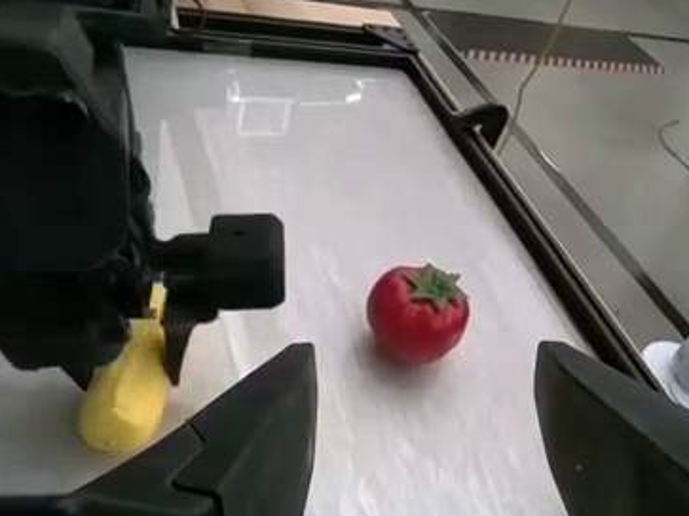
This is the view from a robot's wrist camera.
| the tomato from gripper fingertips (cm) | 30.4 |
